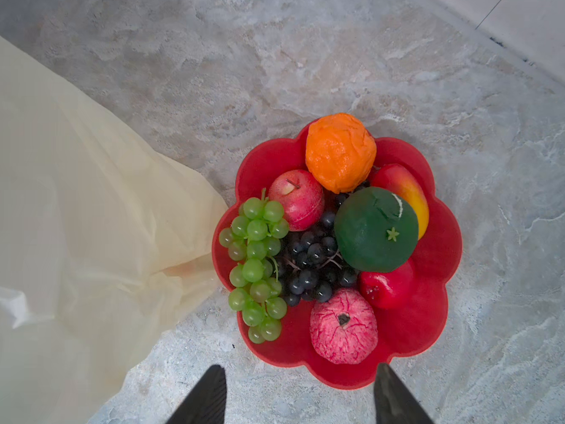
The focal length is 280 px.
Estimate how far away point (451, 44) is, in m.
0.401
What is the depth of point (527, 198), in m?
0.373
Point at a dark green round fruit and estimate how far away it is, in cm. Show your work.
Pixel: (376, 218)
Edges: (334, 226), (417, 232)
Size in the image = sqrt((417 - 334)**2 + (232 - 226)**2) = 83 px
Real size ~ 7.2 cm
Depth = focal length * real size / size in the image = 280 * 7.2 / 83 = 24.3 cm
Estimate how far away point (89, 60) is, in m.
0.351
